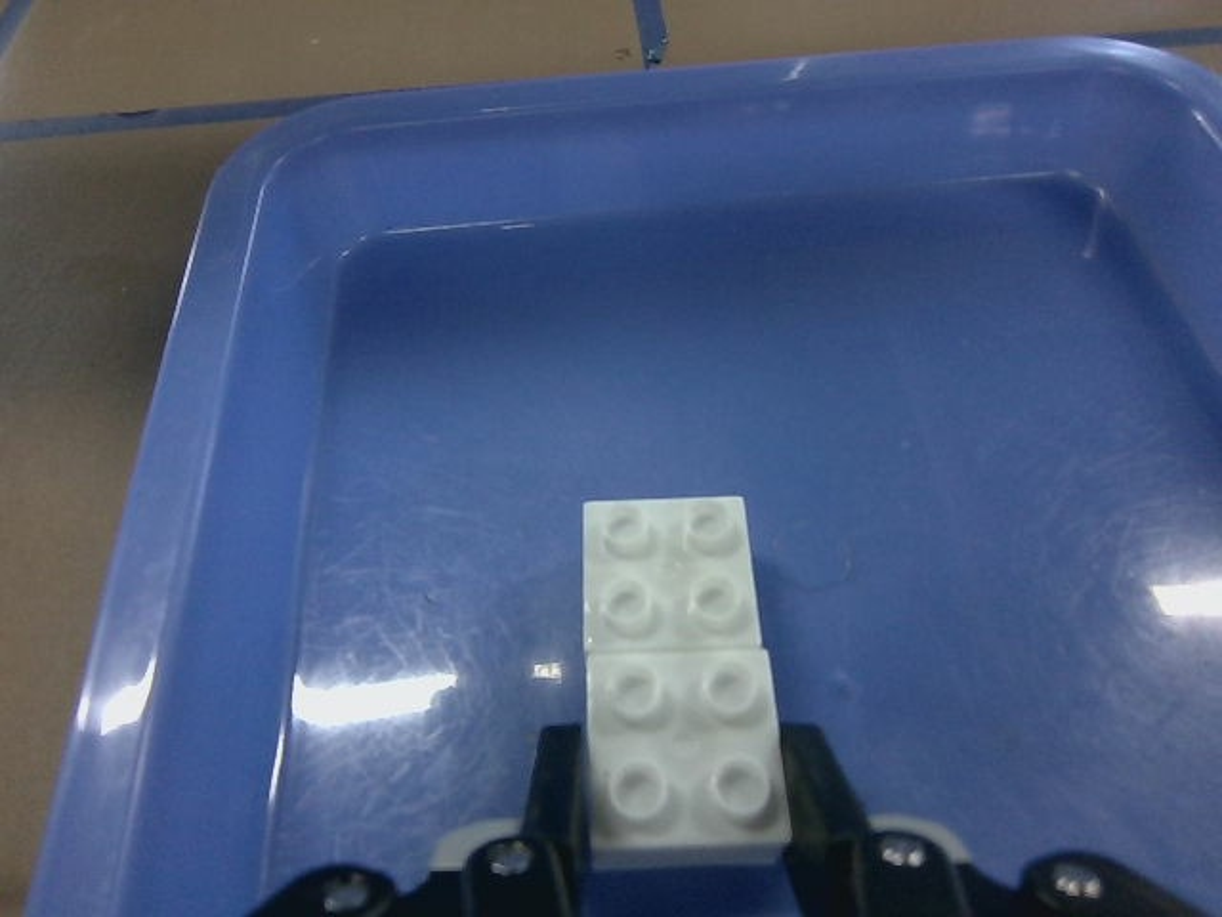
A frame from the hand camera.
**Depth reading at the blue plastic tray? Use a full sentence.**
From where the picture was taken, the blue plastic tray is about 22.8 centimetres away.

